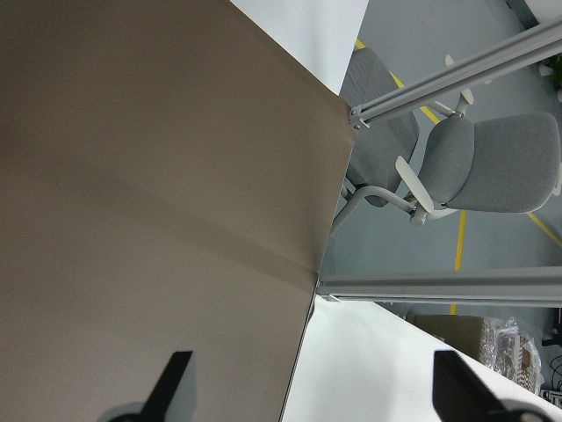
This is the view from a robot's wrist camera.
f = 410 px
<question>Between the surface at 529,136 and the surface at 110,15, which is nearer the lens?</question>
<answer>the surface at 110,15</answer>
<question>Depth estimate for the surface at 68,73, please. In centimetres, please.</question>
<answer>40.2 cm</answer>
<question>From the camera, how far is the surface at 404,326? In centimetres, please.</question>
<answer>70.5 cm</answer>
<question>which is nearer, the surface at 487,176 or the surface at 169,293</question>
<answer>the surface at 169,293</answer>
